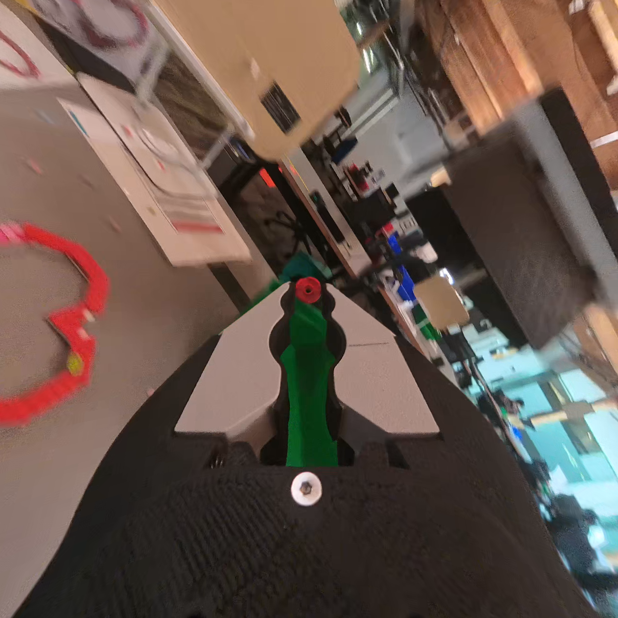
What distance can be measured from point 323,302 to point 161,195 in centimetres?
45.5

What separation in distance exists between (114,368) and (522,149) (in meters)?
0.426

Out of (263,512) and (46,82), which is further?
(46,82)

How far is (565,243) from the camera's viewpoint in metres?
0.222

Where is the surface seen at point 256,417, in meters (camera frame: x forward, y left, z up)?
(0.068, 0.014, -0.028)

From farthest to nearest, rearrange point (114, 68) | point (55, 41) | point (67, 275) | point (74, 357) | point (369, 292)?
point (369, 292)
point (114, 68)
point (55, 41)
point (67, 275)
point (74, 357)

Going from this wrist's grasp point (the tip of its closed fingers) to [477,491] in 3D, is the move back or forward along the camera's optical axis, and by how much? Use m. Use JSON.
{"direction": "back", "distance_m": 0.100}

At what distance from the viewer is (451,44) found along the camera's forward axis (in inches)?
182.67

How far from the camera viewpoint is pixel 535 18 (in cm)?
292.8

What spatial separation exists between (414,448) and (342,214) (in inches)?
97.39

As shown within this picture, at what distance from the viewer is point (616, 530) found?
3.933 metres

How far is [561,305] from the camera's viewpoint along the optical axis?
0.759 feet

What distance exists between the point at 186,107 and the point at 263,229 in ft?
4.440

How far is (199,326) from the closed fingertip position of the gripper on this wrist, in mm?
282

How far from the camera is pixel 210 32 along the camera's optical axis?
0.401 metres

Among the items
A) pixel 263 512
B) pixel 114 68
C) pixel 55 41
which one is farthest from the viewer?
pixel 114 68

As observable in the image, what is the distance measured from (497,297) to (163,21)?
62.9 cm

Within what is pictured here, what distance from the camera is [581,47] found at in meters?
2.827

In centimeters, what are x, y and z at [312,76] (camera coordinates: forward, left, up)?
(44.0, -0.6, 39.5)

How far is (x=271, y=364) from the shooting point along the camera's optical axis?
3.28 inches

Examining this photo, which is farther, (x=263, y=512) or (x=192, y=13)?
(x=192, y=13)

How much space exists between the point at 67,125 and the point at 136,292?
0.268m

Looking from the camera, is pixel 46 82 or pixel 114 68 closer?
pixel 46 82

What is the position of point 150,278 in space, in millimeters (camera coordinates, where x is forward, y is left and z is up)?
(356, 217, 42)

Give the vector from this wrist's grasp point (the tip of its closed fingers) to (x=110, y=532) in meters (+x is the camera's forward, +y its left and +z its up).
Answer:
(-0.105, 0.036, -0.055)

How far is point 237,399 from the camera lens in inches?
2.85

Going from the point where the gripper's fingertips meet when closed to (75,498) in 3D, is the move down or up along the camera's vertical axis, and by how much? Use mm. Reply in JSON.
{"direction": "down", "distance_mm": 166}
